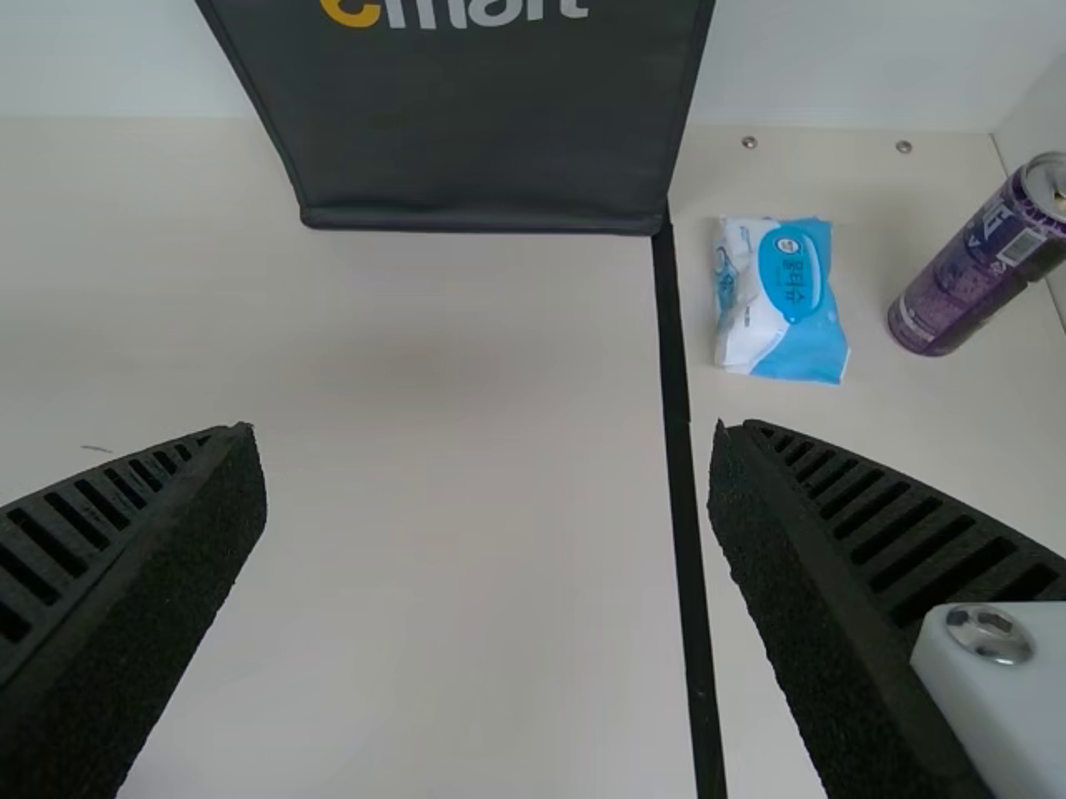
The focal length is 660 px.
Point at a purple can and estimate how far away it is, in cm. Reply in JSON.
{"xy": [983, 257], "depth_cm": 40.4}
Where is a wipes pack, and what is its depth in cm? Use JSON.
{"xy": [782, 300], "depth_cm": 45.3}
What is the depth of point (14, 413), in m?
0.47
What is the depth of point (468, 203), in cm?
52.6
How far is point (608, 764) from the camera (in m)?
0.38
